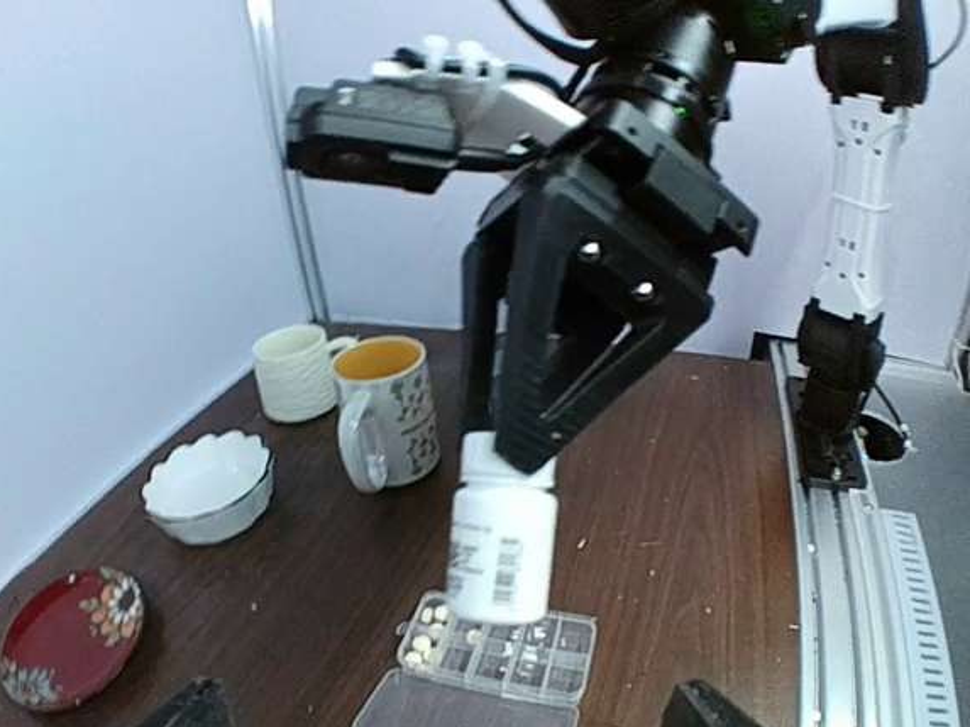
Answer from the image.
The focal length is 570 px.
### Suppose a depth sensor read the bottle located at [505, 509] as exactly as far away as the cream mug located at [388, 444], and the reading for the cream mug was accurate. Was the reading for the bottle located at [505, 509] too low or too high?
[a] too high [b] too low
a

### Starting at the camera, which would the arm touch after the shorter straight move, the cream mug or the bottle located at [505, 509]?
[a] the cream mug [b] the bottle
b

